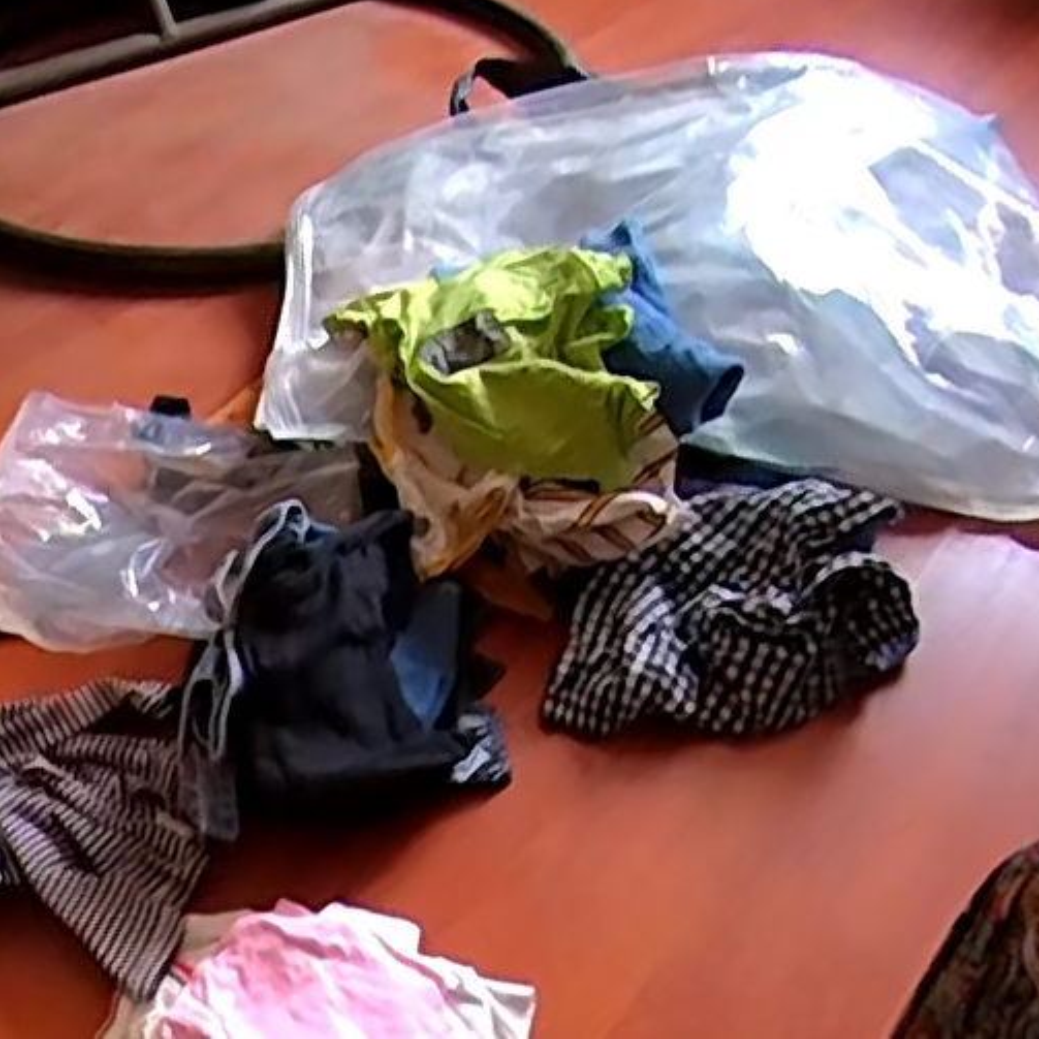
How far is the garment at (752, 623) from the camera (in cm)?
102.4
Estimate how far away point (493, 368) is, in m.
1.064
